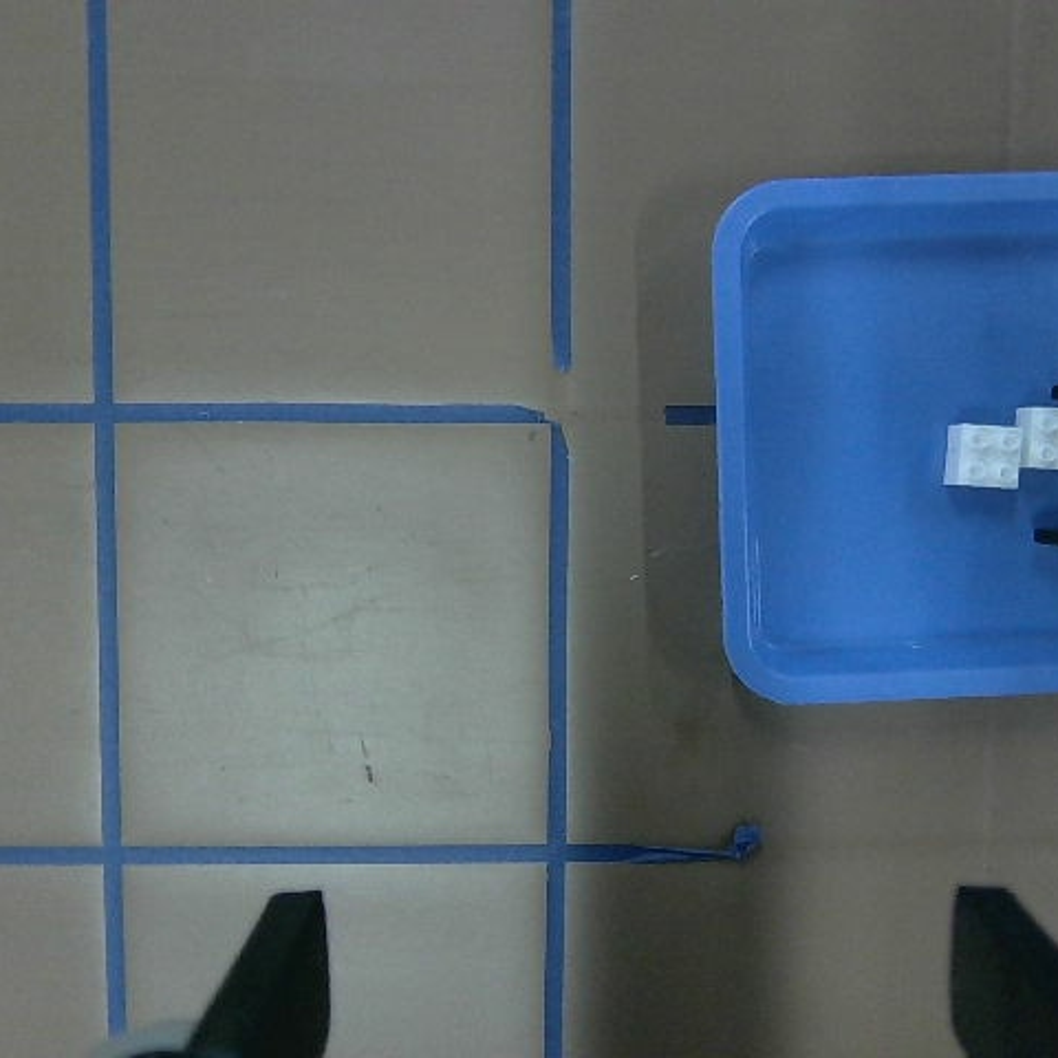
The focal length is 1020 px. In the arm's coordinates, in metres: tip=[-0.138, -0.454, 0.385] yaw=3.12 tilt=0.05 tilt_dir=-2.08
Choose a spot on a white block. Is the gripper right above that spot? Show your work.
White block: at (984, 452)
Spot straight below the gripper: (571, 596)
Error right in the image ≈ 0.214 m
Error up in the image ≈ 0.075 m
Image right, in the arm's axes = (cos(yaw), sin(yaw)) = (cos(3.12), sin(3.12)) = (-1.000, 0.022)
Image up, in the arm's axes = (-sin(yaw), cos(yaw)) = (-0.022, -1.000)
Move = error right × image right + error up × image up = 0.214 × (-1.000, 0.022) + 0.075 × (-0.022, -1.000) = (-0.216, -0.070) m
Target = tip + move = (-0.138, -0.454) + (-0.216, -0.070) = (-0.354, -0.524) m
Distance to move = √((-0.216)² + (-0.070)²) = 0.227 m
Lined up (within 0.02 m)? 0.227 ≥ 0.02, so no
